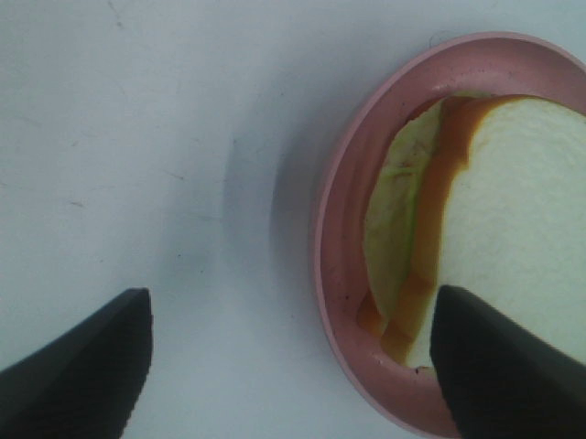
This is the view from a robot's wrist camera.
Operator: How much distance separates the camera from the pink plate at [342, 274]?
Robot: 9.1 in
Operator: Find the distance between the sandwich at [486, 229] and the camera.
Robot: 8.2 in
Operator: what is distance of the spot at pixel [363, 130] to the camera
Robot: 8.6 in
Operator: How far off is the spot at pixel [103, 63] from whoever took this picture?
Robot: 7.8 in
Operator: Which lies at a shorter distance from the camera: the spot at pixel [458, 330] or the spot at pixel [264, 396]?
Robot: the spot at pixel [458, 330]
